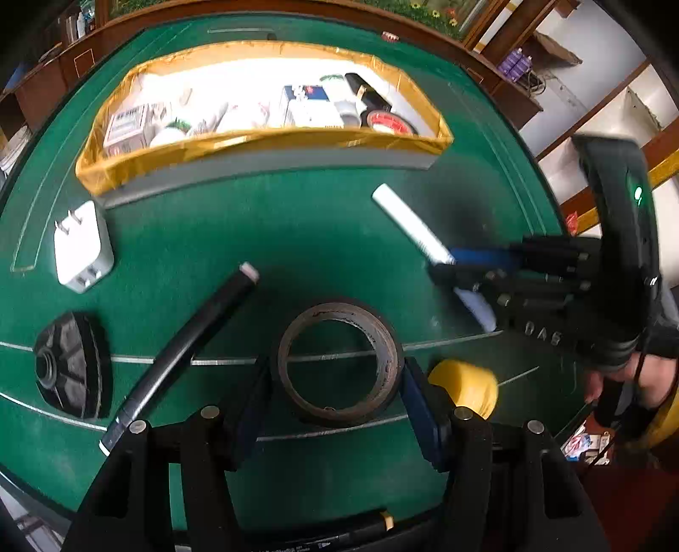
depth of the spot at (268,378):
100 mm
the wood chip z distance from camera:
no wood chip in this image
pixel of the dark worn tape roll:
(338,361)
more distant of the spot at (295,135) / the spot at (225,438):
the spot at (295,135)
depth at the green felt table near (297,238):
162 mm
